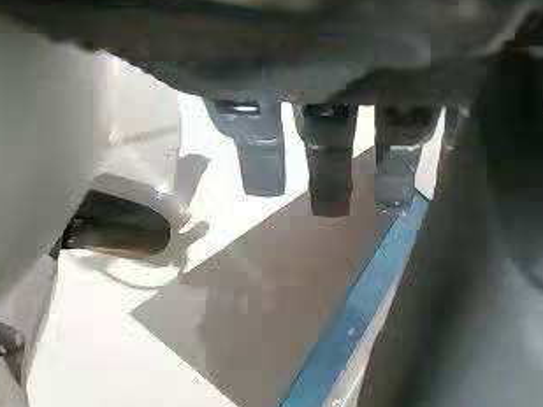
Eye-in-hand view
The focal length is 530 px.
The camera depth at the spot at pixel (76, 49) is 4.3 in.
The camera is separated from the spot at pixel (498, 111) by 2.0 in.
A string stretched from the spot at pixel (25, 51) to the spot at pixel (134, 200) would measure 27.0 in.
The depth gap between the spot at pixel (318, 99) and the farther spot at pixel (171, 160) is 27.3 in.
In camera coordinates, the spot at pixel (134, 200) has a depth of 30.2 in.
Judging by eye, the spot at pixel (206, 223) is 31.2 in from the camera.
The camera is separated from the spot at pixel (25, 51) by 3.8 in.
From the spot at pixel (206, 223) to the spot at pixel (318, 99) it is 28.8 in.
